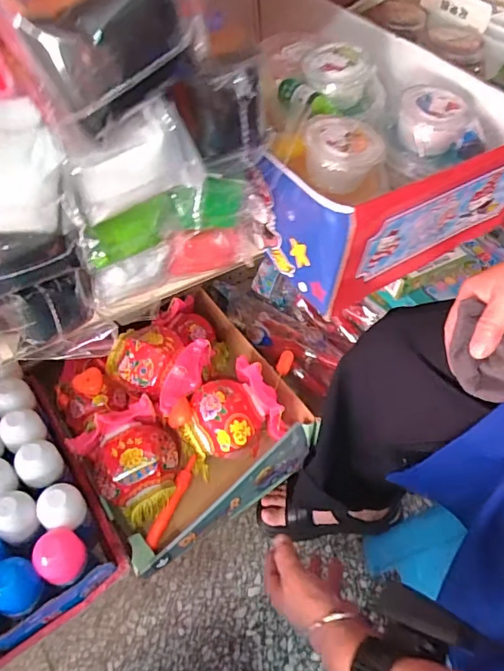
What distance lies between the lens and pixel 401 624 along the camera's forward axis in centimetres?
37.7

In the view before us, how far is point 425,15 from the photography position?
593mm

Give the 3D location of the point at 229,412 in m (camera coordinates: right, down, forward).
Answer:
(-0.031, 0.107, 0.670)

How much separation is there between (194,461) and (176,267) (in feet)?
1.442

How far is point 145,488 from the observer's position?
645 millimetres

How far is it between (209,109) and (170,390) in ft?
1.628

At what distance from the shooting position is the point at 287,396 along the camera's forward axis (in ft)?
2.410

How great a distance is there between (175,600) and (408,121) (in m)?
0.749

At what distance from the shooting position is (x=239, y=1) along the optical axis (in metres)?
0.576

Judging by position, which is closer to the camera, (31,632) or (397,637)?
(397,637)

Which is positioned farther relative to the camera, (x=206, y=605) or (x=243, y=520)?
(x=243, y=520)

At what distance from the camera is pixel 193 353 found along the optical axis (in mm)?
735

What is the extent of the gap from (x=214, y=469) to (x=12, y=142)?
0.604 m

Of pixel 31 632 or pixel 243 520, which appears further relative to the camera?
pixel 243 520

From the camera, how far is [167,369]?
0.723 metres

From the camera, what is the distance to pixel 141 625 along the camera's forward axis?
2.461 ft

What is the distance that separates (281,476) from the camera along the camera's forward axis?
714 mm

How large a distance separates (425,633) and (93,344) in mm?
327

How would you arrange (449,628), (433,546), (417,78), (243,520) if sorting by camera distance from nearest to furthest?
(449,628), (417,78), (433,546), (243,520)

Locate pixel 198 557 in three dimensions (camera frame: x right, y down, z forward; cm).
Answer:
(-8.9, 37.3, 81.2)

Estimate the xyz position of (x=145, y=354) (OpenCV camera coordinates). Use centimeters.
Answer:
(-15.8, 2.9, 71.8)

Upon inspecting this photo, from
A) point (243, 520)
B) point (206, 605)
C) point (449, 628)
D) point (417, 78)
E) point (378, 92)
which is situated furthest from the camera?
point (243, 520)

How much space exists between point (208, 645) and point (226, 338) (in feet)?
1.574
